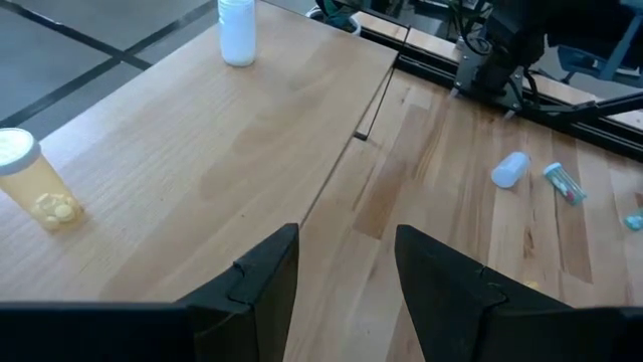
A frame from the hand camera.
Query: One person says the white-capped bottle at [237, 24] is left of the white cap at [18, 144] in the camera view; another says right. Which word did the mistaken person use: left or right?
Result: Left.
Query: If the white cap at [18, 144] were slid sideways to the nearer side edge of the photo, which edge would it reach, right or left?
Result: Left.
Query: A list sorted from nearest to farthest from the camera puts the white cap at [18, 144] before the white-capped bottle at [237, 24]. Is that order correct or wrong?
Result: Correct.
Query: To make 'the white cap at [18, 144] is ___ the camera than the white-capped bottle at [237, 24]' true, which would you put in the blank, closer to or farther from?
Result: Closer to.
